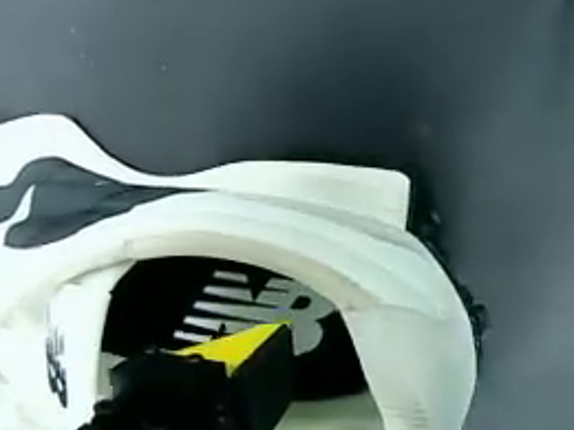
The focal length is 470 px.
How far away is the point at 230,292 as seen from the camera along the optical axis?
0.16 metres

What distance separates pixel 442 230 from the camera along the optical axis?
18.4 centimetres

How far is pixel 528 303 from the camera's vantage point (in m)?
0.19

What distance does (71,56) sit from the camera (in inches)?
7.49

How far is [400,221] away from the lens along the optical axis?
172 mm

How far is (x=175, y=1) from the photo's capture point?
17.9 cm

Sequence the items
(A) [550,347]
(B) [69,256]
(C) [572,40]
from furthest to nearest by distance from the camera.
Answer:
(A) [550,347] > (C) [572,40] > (B) [69,256]

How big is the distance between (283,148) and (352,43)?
0.163ft

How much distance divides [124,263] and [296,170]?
8.5 centimetres

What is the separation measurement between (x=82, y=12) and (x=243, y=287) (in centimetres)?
14.1

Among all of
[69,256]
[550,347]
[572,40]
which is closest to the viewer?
[69,256]

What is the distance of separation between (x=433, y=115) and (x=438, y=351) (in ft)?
0.35

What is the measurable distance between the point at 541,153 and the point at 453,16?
70 millimetres

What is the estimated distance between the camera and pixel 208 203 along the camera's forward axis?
12.6 cm

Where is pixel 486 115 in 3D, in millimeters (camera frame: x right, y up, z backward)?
(80, 40, -171)

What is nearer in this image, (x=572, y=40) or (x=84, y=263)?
(x=84, y=263)

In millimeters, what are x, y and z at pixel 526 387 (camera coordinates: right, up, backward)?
(111, -90, -198)

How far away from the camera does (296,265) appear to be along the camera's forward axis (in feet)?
0.36

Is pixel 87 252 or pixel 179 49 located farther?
pixel 179 49

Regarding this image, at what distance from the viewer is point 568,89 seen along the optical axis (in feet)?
0.54

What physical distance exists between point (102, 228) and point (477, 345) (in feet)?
0.53

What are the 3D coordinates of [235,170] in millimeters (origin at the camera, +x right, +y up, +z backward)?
(-21, 17, -183)

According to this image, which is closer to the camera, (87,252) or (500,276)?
(87,252)
